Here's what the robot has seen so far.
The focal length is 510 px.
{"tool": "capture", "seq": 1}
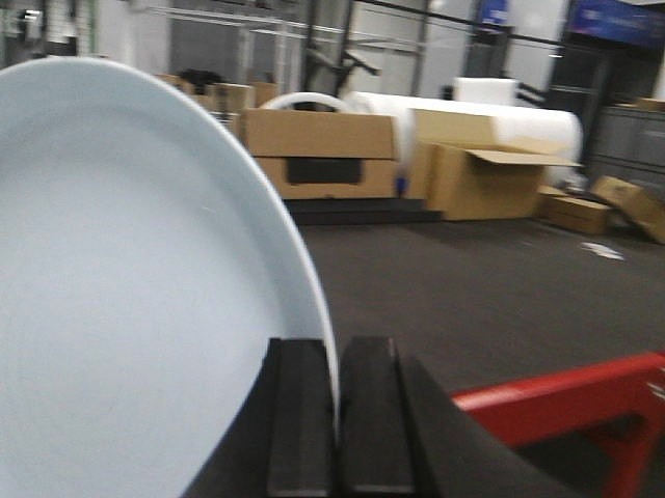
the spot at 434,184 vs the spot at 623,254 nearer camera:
spot at 623,254
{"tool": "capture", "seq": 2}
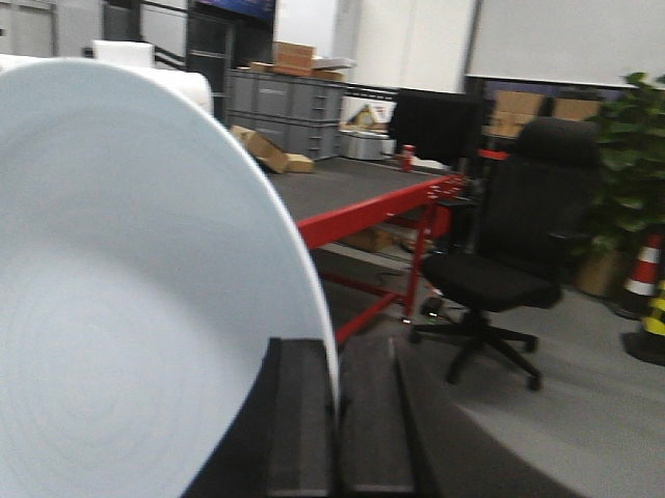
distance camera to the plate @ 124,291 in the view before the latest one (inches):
7
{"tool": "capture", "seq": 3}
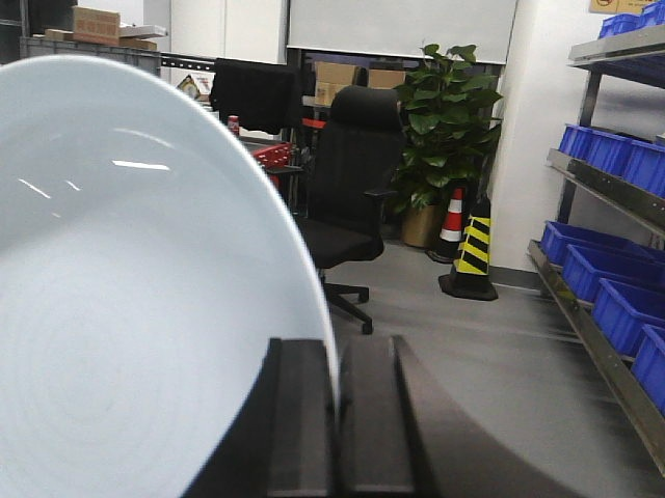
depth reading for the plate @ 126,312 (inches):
6
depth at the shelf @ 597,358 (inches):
71
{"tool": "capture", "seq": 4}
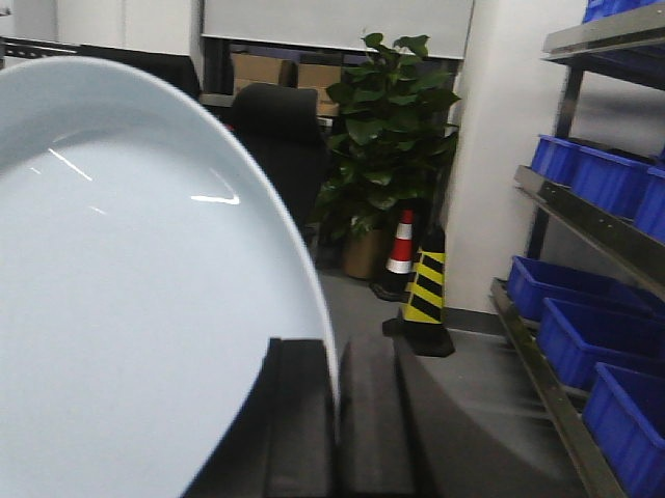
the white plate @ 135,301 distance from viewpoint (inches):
6
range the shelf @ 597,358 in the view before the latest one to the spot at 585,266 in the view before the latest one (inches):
18
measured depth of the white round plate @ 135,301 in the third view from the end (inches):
6
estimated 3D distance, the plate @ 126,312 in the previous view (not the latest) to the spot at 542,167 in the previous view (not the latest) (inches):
118
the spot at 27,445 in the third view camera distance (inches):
6
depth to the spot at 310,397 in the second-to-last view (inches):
4
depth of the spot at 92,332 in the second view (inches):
6
